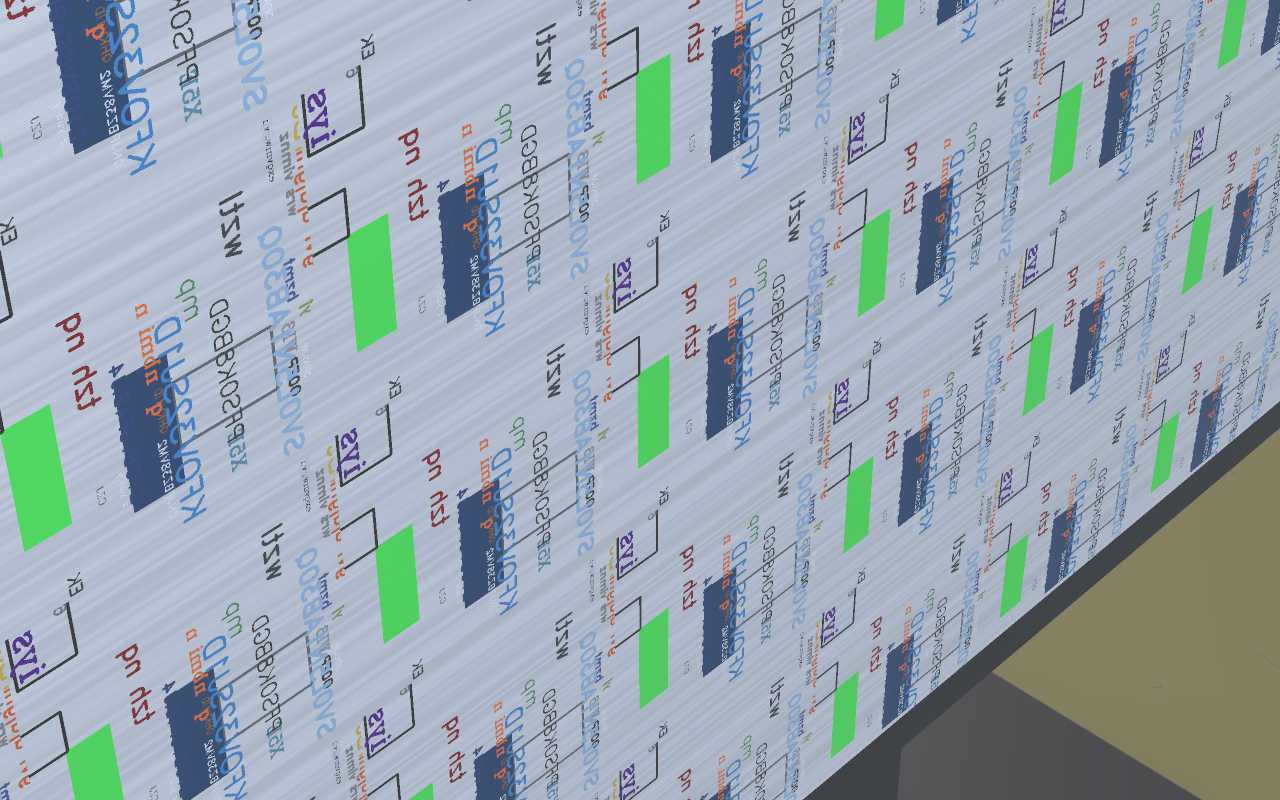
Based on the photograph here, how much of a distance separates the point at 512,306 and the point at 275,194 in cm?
5.7

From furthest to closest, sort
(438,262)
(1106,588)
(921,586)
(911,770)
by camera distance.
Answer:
(1106,588) → (911,770) → (921,586) → (438,262)

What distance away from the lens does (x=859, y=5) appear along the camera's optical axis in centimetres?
41.8

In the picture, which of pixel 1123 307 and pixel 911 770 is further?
pixel 911 770

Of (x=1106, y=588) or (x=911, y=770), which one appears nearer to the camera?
(x=911, y=770)

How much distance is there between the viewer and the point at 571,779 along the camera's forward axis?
0.458 m

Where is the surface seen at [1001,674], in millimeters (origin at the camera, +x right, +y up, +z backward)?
(95, -72, -691)

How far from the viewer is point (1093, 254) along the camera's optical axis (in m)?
0.520

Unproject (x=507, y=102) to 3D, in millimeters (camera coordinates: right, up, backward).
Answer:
(-18, 41, -363)

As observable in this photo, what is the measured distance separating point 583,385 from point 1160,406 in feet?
0.691

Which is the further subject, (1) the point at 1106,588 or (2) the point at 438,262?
(1) the point at 1106,588

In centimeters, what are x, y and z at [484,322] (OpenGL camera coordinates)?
(-2.3, 1.1, -38.1)

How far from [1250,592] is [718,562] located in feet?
0.970

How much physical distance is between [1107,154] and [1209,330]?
0.290ft

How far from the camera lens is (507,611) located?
419 millimetres

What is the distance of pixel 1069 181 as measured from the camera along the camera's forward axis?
1.635 feet

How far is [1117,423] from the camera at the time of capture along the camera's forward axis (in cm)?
56.5

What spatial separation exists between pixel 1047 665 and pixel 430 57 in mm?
390

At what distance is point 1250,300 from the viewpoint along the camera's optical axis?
0.589 m

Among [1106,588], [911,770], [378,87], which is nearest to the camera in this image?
[378,87]

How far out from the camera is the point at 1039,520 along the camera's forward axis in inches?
21.91

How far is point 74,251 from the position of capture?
315 mm

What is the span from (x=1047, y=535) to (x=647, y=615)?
0.141m
